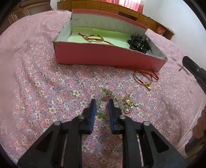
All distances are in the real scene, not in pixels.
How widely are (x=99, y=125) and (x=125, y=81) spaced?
91mm

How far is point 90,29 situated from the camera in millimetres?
215

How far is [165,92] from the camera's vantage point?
0.149 m

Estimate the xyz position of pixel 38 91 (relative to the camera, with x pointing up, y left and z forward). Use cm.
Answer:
(-1.4, 10.0, 9.5)

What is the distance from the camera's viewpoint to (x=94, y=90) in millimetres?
123

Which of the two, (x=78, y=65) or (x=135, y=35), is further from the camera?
(x=135, y=35)

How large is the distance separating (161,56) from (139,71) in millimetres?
118

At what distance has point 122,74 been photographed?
0.152 metres

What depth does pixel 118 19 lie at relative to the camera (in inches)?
7.54

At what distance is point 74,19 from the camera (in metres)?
0.177

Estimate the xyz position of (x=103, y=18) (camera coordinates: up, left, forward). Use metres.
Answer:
(0.199, -0.007, 0.189)

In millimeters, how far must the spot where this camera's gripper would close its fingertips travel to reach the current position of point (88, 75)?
52

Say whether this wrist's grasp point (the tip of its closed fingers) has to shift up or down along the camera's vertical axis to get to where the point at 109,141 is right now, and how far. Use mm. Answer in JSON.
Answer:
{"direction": "down", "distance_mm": 44}

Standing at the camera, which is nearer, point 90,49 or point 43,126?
point 43,126

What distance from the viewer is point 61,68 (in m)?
0.129

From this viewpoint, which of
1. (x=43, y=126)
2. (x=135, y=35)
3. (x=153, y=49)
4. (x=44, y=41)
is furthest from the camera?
(x=135, y=35)

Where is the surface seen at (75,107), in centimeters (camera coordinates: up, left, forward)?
(-3.5, 3.7, 10.2)

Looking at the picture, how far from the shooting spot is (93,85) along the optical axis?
12.6 cm

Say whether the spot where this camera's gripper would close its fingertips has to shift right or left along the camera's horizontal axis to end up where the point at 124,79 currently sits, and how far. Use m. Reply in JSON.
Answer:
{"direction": "right", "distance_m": 0.044}

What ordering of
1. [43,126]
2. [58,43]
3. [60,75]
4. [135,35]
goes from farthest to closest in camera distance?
[135,35], [60,75], [58,43], [43,126]

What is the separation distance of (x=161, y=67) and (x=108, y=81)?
0.172m

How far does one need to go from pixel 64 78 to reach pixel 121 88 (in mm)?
99

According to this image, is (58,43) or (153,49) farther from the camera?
(153,49)

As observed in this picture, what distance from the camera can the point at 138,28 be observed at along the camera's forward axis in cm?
21.6

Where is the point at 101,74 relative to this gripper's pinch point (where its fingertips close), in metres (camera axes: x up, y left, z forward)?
(0.049, 0.001, 0.010)

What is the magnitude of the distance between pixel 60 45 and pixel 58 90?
7.0 centimetres
